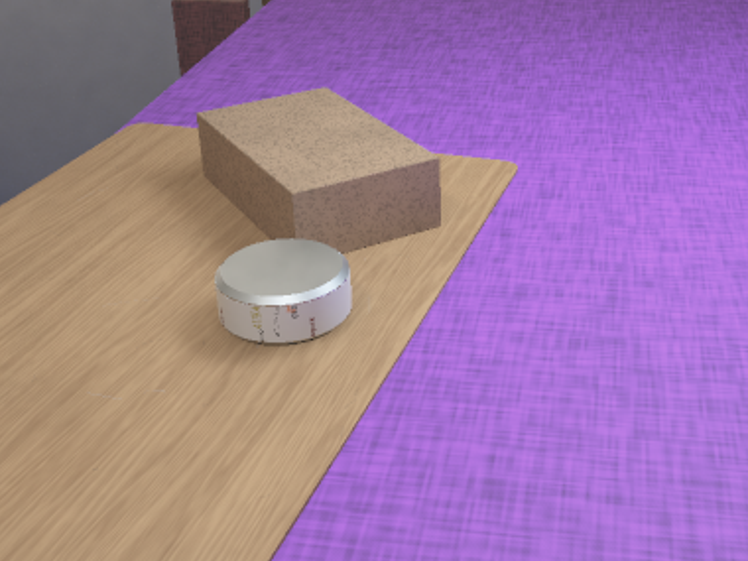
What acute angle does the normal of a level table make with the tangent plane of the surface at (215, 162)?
0 degrees
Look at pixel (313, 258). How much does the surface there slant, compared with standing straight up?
90 degrees
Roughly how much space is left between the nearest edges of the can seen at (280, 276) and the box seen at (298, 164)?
21 mm
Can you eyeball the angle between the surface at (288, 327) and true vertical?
0 degrees
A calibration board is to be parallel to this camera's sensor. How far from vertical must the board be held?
29 degrees
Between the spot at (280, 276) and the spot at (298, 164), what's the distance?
130 mm
